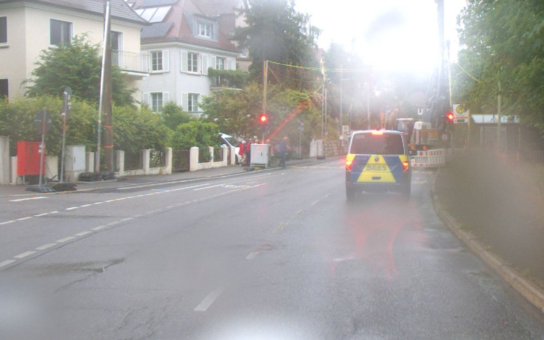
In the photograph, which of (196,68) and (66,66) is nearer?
(66,66)

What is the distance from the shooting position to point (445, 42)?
240 ft

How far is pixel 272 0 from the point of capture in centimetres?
6287

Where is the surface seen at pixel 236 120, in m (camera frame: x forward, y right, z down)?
(47.24, -2.38, -3.19)

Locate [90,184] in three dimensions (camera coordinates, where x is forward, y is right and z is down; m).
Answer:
(23.90, -6.01, 0.45)

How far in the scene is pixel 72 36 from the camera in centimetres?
3873

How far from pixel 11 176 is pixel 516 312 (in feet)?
61.5

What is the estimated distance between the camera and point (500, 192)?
59.9ft

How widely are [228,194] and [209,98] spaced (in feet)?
88.3

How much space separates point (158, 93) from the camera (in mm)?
54202

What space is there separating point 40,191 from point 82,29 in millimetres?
20892

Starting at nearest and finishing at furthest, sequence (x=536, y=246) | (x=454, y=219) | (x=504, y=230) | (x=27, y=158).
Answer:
(x=536, y=246) < (x=504, y=230) < (x=454, y=219) < (x=27, y=158)

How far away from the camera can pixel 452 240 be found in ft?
37.7

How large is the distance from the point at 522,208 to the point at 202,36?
46.5m

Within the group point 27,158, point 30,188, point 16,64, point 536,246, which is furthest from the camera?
point 16,64

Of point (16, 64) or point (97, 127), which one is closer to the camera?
point (97, 127)

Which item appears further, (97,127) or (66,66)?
(66,66)

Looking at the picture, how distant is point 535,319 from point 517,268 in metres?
1.99

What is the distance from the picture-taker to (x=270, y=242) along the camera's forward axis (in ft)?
36.3

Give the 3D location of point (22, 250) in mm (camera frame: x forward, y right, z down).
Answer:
(10384, -3551, 1095)

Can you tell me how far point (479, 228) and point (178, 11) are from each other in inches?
1870

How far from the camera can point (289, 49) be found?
65307 mm

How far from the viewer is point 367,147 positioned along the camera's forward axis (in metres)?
19.6
